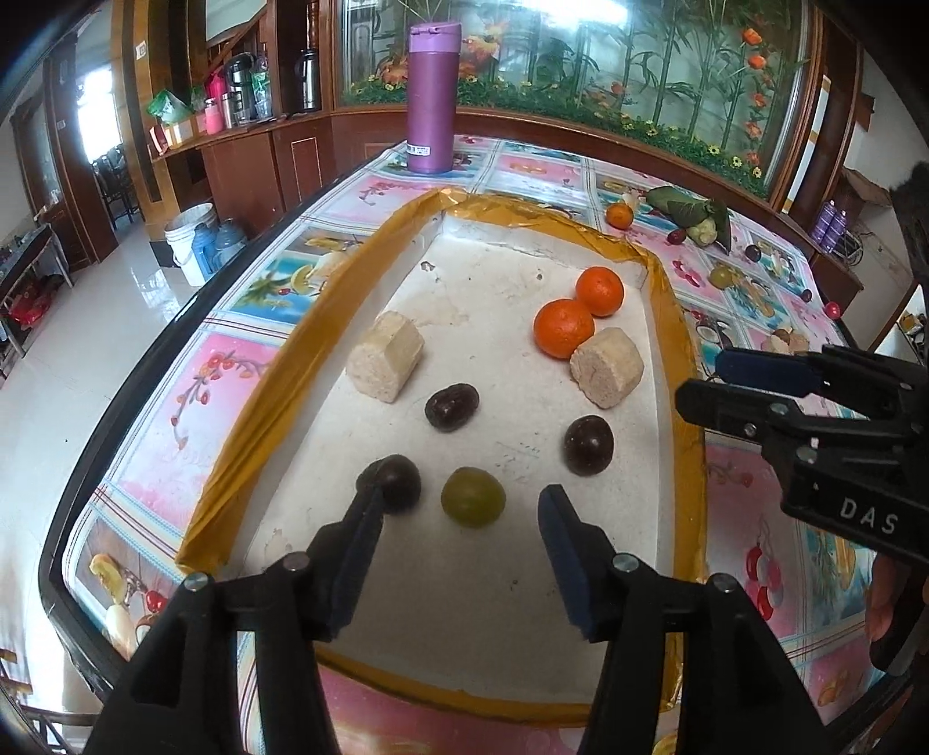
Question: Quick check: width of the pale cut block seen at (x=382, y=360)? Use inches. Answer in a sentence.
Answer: The width of the pale cut block seen at (x=382, y=360) is 1.1 in.

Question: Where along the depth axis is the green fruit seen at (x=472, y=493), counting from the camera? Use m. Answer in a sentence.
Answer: Looking through the camera, the green fruit seen at (x=472, y=493) is about 0.134 m away.

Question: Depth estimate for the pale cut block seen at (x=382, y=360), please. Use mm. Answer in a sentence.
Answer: In this image, the depth of the pale cut block seen at (x=382, y=360) is roughly 160 mm.

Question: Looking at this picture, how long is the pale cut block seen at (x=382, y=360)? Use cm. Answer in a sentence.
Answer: The physical length of the pale cut block seen at (x=382, y=360) comes to roughly 4.4 cm.

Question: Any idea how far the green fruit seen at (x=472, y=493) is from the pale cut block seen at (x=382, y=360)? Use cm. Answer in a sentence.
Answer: As the crow flies, the green fruit seen at (x=472, y=493) to the pale cut block seen at (x=382, y=360) is 7.2 cm.

